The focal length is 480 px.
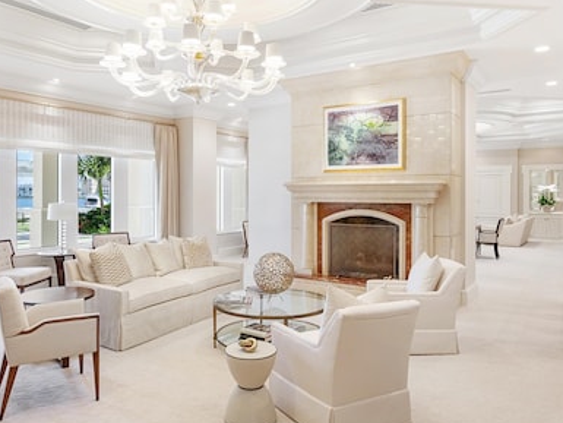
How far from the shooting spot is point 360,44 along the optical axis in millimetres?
5773

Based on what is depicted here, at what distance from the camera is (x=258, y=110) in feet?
27.3

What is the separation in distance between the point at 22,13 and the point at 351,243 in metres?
5.04

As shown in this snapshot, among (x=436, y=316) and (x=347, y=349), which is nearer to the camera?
(x=347, y=349)

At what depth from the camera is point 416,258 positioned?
6.06m

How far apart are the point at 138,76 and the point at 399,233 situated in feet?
12.7

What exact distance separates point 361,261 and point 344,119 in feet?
6.56

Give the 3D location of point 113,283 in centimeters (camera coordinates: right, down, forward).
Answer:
(-169, 71, 479)

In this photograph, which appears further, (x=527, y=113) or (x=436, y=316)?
(x=527, y=113)

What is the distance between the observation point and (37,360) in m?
3.22

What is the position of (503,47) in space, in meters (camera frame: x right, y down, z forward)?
(2.43, -1.80, 5.23)

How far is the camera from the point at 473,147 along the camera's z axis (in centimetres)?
658

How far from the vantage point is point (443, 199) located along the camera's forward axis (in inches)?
235

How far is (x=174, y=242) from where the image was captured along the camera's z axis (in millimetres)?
5982

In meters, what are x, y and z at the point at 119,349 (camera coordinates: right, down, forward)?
(-1.47, 1.23, 4.35)

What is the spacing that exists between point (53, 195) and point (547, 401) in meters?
6.78

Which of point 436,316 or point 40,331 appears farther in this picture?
point 436,316

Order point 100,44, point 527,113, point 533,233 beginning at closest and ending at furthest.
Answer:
point 100,44
point 527,113
point 533,233

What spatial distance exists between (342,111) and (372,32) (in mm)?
1264

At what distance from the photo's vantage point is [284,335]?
3191mm

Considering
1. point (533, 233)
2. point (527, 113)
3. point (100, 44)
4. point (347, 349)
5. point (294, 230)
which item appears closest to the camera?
point (347, 349)

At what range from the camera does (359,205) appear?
21.6ft

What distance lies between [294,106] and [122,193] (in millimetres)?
3469
